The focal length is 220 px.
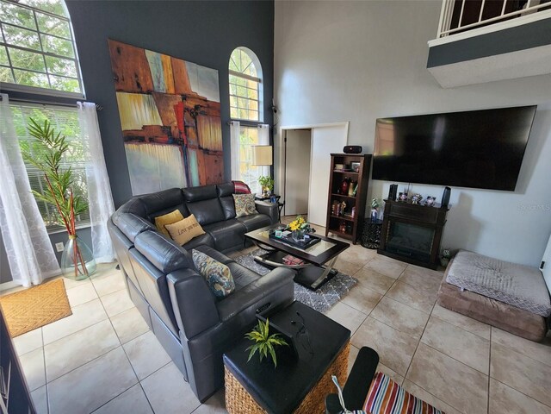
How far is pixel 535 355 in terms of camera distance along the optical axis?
177cm

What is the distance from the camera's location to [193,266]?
4.46 feet

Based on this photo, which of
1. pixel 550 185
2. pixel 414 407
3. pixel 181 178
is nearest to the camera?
pixel 414 407

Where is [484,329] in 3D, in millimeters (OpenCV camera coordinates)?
(1872, 1100, 2016)

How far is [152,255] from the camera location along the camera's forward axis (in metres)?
1.34

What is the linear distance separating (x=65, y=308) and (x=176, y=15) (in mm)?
4012

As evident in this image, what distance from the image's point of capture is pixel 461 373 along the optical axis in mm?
1625

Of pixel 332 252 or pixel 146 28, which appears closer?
pixel 332 252

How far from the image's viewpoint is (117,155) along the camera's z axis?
3047mm

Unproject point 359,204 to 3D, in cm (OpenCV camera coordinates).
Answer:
(134, -3, 358)

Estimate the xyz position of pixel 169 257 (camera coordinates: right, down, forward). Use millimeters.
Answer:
(-605, 287, 1279)

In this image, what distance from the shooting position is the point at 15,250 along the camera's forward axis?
2.45 meters

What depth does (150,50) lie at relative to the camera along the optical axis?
3143mm

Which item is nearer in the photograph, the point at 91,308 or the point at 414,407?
the point at 414,407

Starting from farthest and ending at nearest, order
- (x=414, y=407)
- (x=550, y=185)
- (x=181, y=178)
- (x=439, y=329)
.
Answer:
(x=181, y=178) > (x=550, y=185) > (x=439, y=329) > (x=414, y=407)

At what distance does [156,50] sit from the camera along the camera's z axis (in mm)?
3205

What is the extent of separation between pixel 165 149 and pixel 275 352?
10.7ft

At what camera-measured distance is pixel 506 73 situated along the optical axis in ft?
7.42

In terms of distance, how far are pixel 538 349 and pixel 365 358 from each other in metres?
1.88

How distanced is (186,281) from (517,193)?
356 cm

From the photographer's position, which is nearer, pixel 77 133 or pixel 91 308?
pixel 91 308

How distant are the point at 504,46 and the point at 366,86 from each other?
5.93 feet

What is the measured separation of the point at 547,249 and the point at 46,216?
5.59 meters
